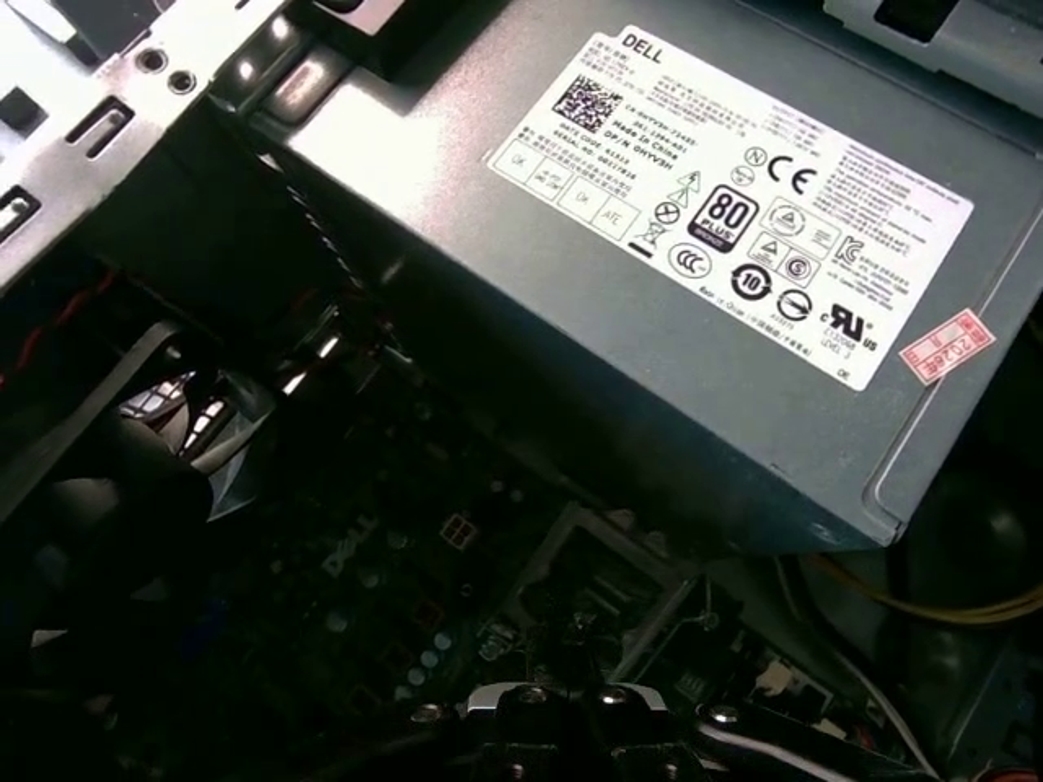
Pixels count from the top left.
Q1. how long is the white label at (787, 224)
In cm, please. Number only.
A1. 7.8

